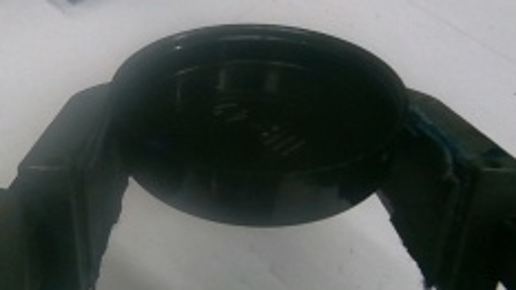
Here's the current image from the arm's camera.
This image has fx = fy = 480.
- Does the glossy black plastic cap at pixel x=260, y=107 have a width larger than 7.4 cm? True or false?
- False.
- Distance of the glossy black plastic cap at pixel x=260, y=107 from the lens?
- Around 93 mm.
